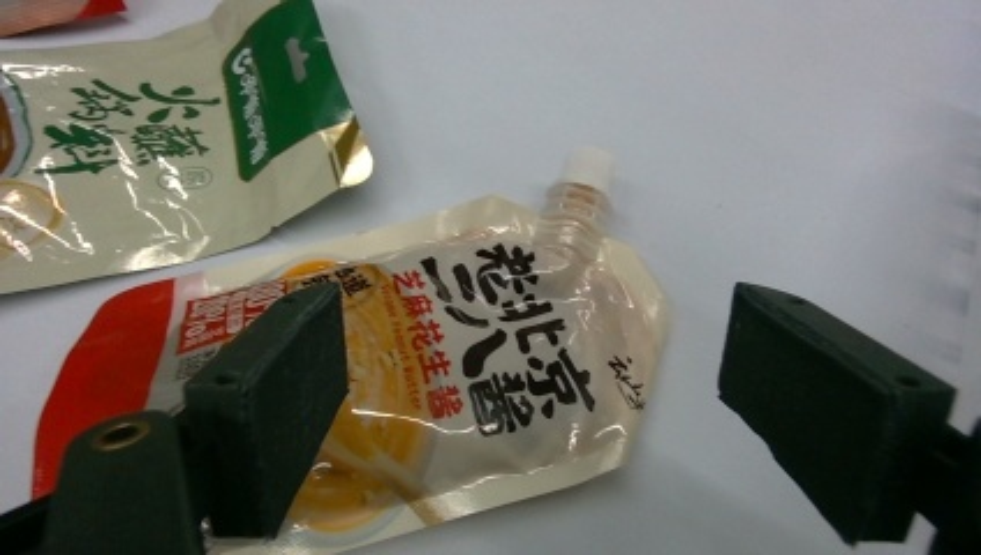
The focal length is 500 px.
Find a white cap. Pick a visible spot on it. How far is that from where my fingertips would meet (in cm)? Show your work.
Where the fingertips would meet: at (529, 306), depth ≈ 11.2 cm
White cap: at (586, 169), depth ≈ 18.3 cm
Forward = object depth - fingertip depth = 18.3 - 11.2 = 7.1 cm
Right of the fingertips ≈ 2.6 cm
Down from the fingertips ≈ -4.5 cm
Distance = √(forward² + right² + down²) = √(7.1² + 2.6² + (-4.5)²) = 8.8 cm
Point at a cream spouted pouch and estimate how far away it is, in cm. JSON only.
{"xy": [181, 137], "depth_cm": 18.5}
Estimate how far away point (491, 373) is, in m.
0.135
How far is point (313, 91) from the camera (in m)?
0.182
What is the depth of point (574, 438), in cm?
13.3
